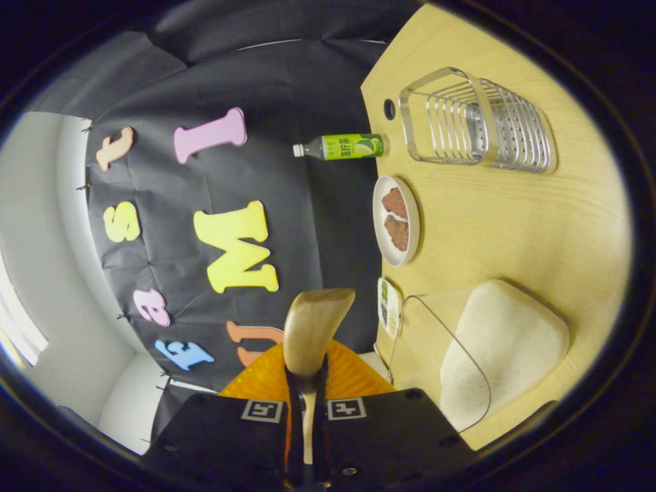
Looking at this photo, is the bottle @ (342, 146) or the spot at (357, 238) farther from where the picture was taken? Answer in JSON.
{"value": "spot at (357, 238)"}
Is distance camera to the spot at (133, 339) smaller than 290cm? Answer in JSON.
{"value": true}
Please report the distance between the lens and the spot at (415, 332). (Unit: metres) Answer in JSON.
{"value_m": 0.490}
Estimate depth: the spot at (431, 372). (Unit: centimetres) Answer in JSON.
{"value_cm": 38.5}
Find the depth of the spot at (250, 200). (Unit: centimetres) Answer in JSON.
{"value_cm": 70.1}
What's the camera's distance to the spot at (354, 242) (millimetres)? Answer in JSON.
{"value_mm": 737}
